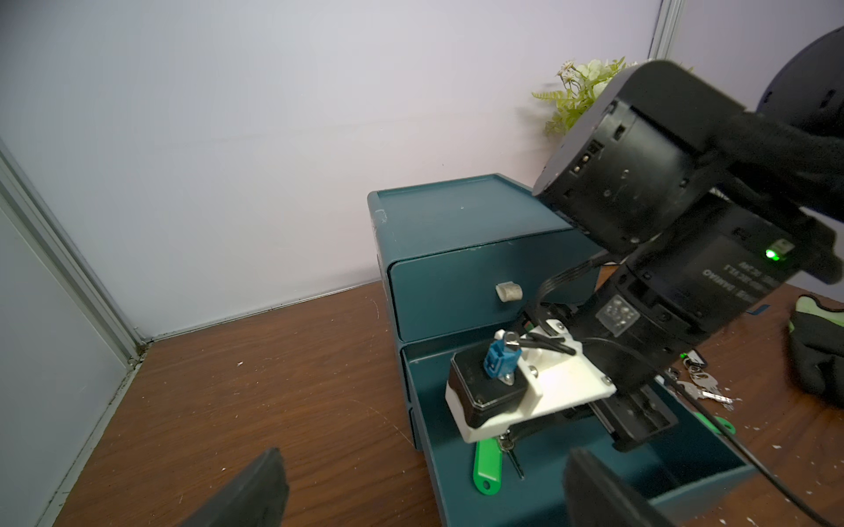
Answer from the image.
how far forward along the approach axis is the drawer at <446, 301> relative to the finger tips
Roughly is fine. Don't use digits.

one hundred forty-nine millimetres

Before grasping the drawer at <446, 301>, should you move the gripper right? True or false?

true

